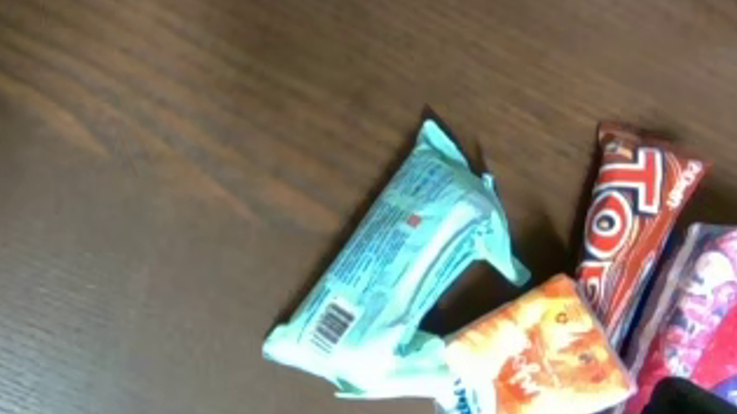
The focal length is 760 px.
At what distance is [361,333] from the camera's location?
0.318 meters

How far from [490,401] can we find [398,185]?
0.314 feet

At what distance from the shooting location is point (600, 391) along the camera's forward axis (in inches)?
12.19

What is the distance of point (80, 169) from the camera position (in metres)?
0.323

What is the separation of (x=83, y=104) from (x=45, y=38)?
0.034 meters

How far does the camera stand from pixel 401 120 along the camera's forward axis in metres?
0.365

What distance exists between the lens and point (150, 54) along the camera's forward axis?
333 millimetres

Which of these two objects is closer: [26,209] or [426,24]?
[26,209]

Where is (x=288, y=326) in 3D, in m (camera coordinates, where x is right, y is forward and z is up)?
(-0.035, 0.329, -0.051)

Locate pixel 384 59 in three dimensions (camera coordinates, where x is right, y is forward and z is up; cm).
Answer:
(0.7, 36.4, 7.1)

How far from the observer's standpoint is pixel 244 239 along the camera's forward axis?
0.342m

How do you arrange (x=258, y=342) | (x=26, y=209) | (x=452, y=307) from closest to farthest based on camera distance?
(x=26, y=209)
(x=258, y=342)
(x=452, y=307)

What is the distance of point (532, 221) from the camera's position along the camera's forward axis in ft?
1.251

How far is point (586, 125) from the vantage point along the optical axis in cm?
39.1

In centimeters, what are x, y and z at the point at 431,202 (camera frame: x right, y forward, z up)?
(2.5, 32.7, 0.2)

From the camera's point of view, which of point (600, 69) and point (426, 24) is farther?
point (600, 69)

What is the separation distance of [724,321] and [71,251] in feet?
0.903

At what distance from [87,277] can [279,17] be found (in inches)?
5.80

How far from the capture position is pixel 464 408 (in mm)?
326

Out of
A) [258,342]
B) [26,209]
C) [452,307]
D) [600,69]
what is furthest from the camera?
[600,69]

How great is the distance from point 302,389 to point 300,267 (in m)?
0.054

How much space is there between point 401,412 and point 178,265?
0.122m

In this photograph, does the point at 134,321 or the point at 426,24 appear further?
the point at 426,24
